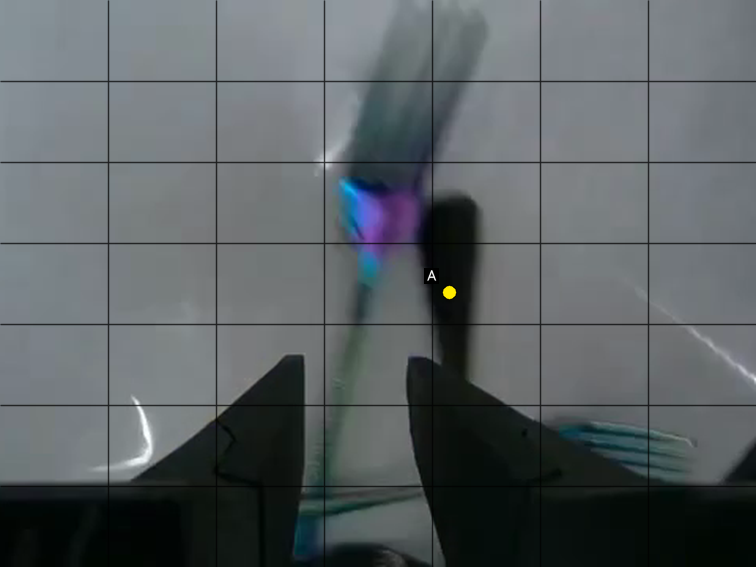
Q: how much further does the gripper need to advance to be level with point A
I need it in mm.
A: ~58 mm
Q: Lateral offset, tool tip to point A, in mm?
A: right by 34 mm
